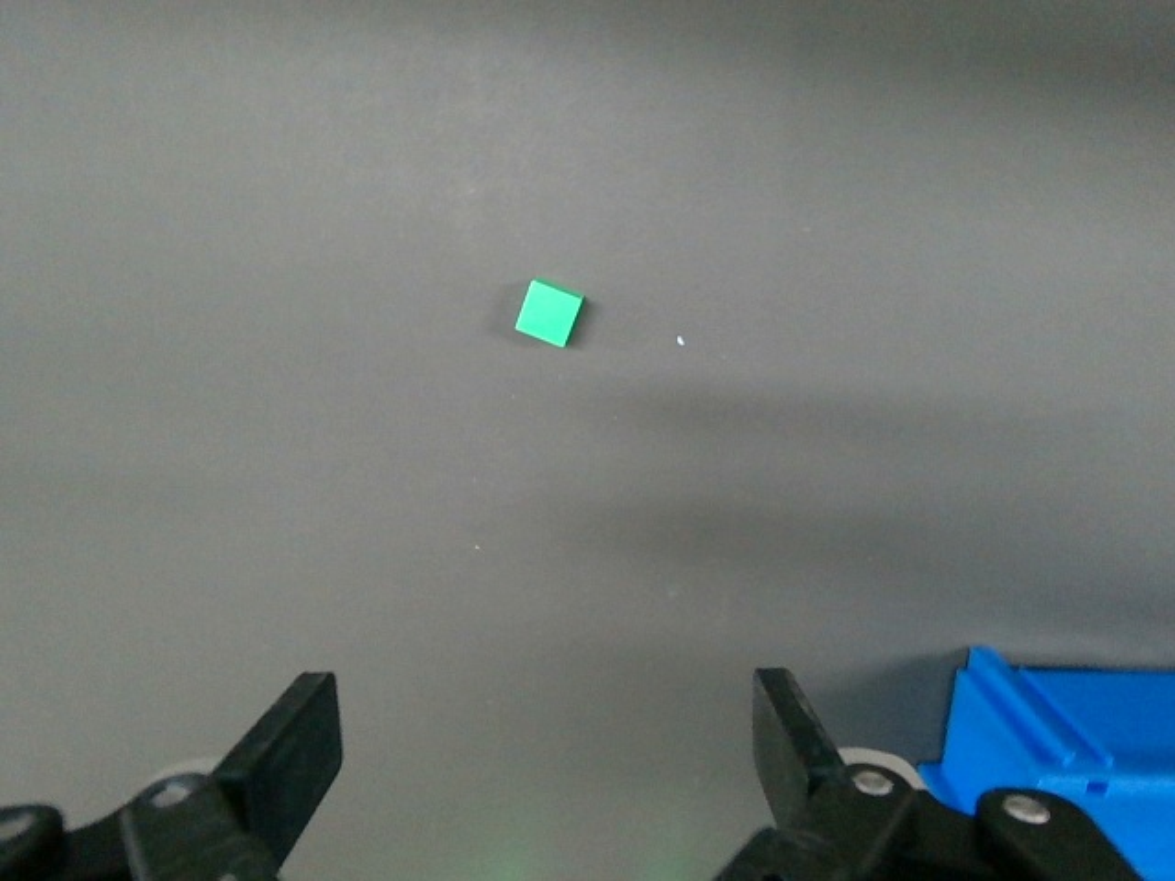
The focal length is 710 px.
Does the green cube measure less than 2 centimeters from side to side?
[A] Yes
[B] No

[B] No

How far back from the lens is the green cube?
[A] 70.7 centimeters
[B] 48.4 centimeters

[B] 48.4 centimeters

